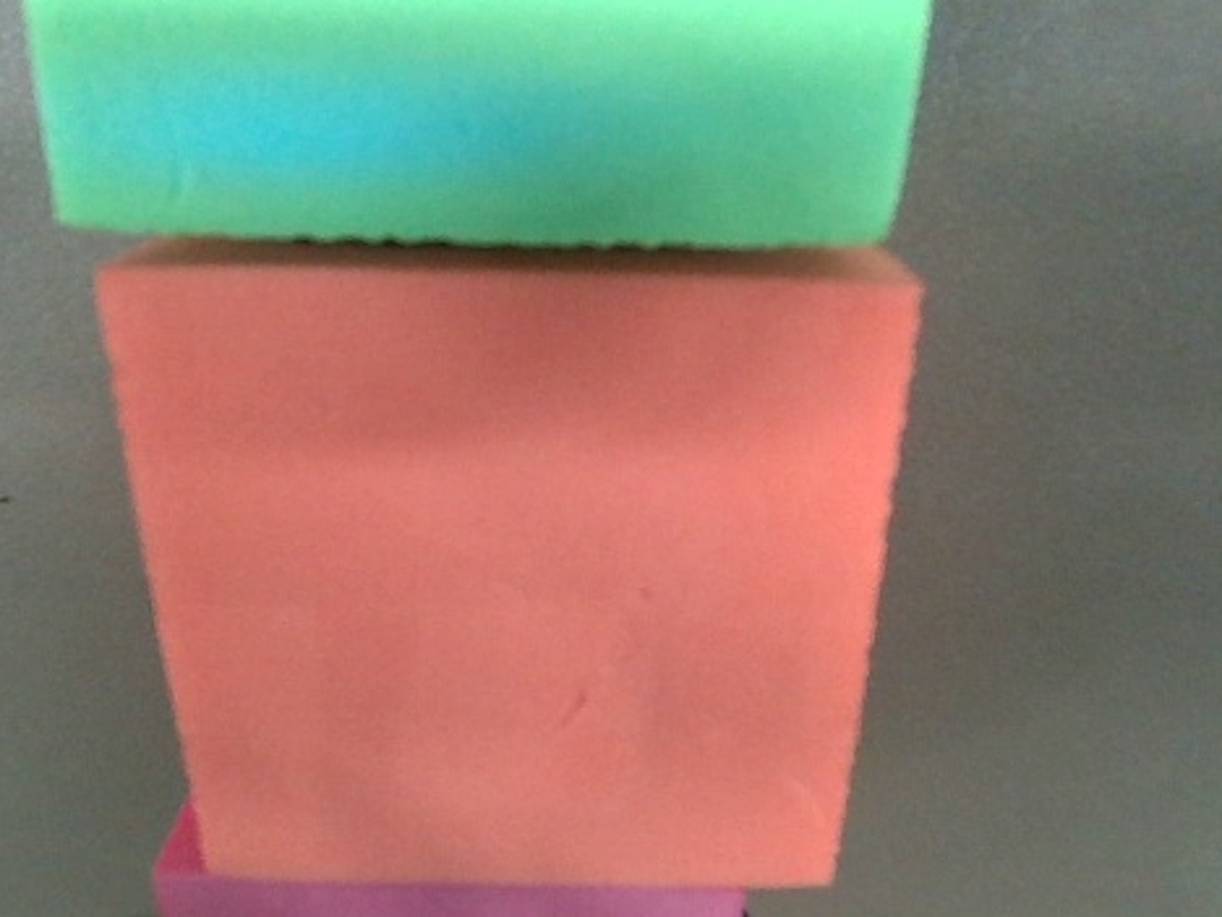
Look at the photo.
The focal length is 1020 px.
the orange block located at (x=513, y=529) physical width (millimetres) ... 57
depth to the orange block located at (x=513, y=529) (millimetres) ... 77
